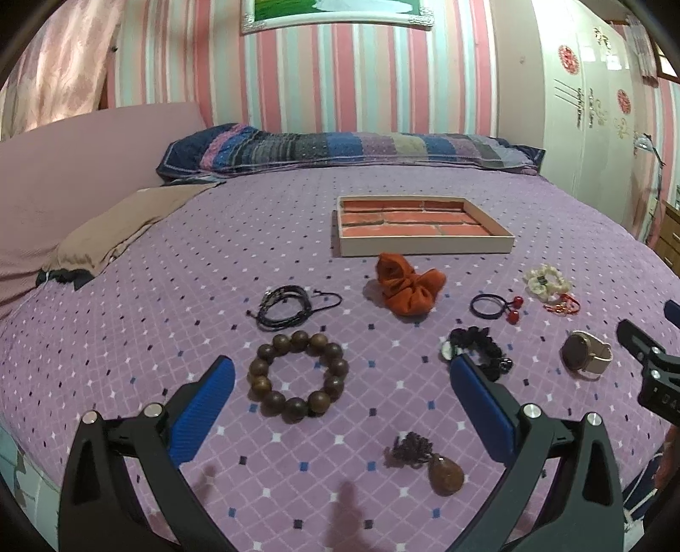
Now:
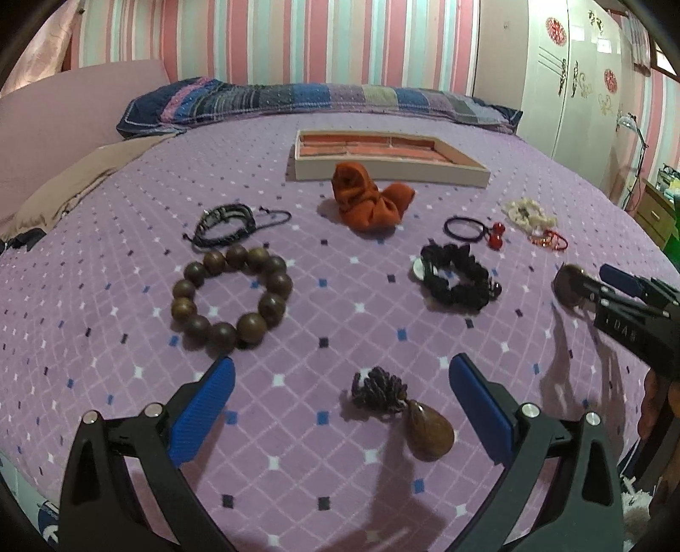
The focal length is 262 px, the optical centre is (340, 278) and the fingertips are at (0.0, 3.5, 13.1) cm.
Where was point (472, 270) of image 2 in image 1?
[489, 350]
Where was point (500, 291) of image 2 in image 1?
[511, 365]
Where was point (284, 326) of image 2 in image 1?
[342, 399]
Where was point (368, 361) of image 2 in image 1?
[405, 425]
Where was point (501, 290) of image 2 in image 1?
[512, 364]
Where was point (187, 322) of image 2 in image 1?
[266, 396]
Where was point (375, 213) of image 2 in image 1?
[413, 301]
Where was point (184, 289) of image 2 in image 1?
[260, 368]
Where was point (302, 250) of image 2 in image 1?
[353, 334]
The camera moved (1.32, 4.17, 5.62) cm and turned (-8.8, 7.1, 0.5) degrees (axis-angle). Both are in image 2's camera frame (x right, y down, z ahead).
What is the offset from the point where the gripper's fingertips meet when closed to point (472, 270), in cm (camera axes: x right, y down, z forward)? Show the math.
Same point in image 1: (489, 350)
Lens distortion: too large to triangulate
Estimated depth ~ 19.7 cm
Right of the camera ~ 10.9 cm
Down from the camera ~ -0.6 cm
From the fingertips = (right, down, depth) - fingertips = (10.9, -0.6, 19.7) - (0.0, 3.5, 13.1) = (10.9, -4.1, 6.6) cm
Between the fingers? no
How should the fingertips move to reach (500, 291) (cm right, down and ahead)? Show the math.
Same point in image 1: (511, 365)
Lens distortion: too large to triangulate
Estimated depth ~ 18.9 cm
Right of the camera ~ 13.3 cm
Down from the camera ~ 1.1 cm
From the fingertips = (right, down, depth) - fingertips = (13.3, 1.1, 18.9) - (0.0, 3.5, 13.1) = (13.3, -2.4, 5.8) cm
Between the fingers? no
